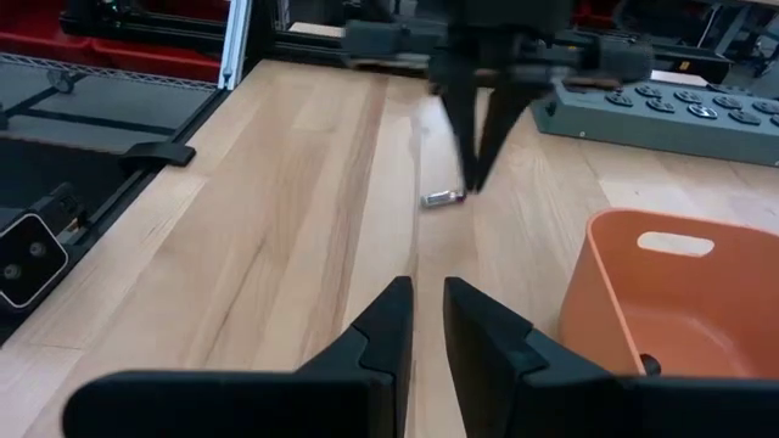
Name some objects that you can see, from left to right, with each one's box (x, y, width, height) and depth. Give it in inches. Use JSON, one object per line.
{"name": "metal wire shelf", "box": [0, 52, 217, 40], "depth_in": 53.9}
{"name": "red plastic bin", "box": [93, 39, 127, 43], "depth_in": 55.1}
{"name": "small black object", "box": [119, 142, 77, 31], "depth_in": 13.6}
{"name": "gray power strip", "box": [532, 82, 247, 85], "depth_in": 17.8}
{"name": "orange plastic bin", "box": [560, 210, 219, 170], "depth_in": 10.1}
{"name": "small black object", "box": [639, 353, 23, 23], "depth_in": 9.0}
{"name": "small black object", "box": [646, 99, 30, 14], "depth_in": 18.5}
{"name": "small black object", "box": [674, 90, 28, 13], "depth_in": 19.7}
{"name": "small black object", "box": [688, 103, 30, 16], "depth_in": 18.5}
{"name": "small black object", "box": [713, 95, 29, 14], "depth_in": 19.6}
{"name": "small black object", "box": [729, 109, 32, 16], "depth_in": 18.4}

